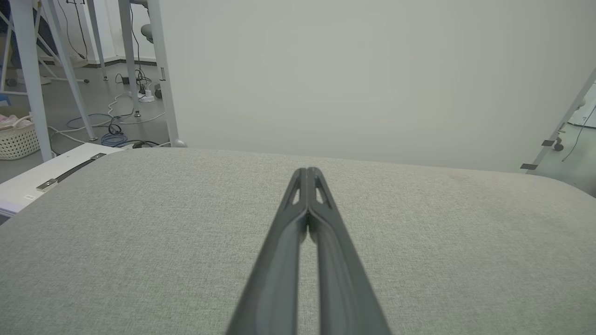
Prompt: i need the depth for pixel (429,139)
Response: 69.1 cm or so.

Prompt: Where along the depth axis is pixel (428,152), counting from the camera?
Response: That's 71.5 cm.

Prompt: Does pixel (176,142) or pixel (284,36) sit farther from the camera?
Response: Pixel (176,142) is more distant.

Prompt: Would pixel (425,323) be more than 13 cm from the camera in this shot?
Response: Yes

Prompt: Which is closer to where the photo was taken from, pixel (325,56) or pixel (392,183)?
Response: It's pixel (392,183).

